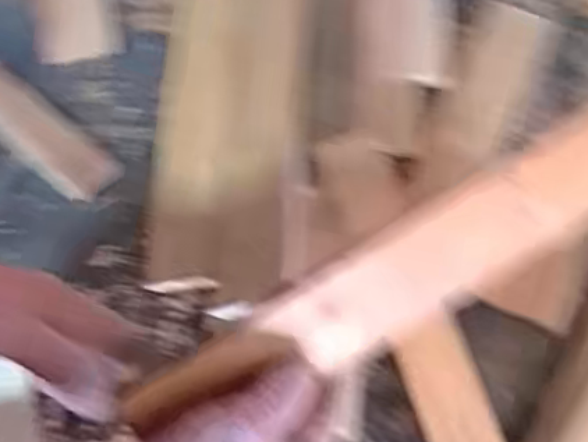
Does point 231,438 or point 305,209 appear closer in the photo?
point 231,438

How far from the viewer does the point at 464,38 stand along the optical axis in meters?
0.87

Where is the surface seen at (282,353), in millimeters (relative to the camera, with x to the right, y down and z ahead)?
(-7, 81, 517)

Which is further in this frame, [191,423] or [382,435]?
[382,435]

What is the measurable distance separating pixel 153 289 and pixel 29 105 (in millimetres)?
243

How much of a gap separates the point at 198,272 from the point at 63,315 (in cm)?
21.5

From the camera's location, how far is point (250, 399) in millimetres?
483

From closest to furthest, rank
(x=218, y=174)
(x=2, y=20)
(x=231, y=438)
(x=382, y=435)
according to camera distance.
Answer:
(x=231, y=438), (x=382, y=435), (x=218, y=174), (x=2, y=20)

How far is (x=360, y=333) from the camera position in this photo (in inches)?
20.81

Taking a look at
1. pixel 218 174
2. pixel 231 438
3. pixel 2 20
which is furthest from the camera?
pixel 2 20

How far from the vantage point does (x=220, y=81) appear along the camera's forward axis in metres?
0.84

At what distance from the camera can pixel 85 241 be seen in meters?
0.79

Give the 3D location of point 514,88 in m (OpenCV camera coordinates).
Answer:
(0.223, -0.134, 0.839)

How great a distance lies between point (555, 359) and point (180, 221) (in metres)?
0.35

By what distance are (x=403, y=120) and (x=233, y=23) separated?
8.06 inches

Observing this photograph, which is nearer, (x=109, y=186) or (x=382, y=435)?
(x=382, y=435)

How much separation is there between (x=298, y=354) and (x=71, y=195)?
14.66 inches

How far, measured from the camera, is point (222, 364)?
0.51 meters

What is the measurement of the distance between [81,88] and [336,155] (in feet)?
0.99

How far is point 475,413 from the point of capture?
65.1 centimetres

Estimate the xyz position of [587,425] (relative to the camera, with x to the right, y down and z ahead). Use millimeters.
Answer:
(233, 162, 683)

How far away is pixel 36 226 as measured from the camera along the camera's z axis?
79.5 cm

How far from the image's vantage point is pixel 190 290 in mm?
759
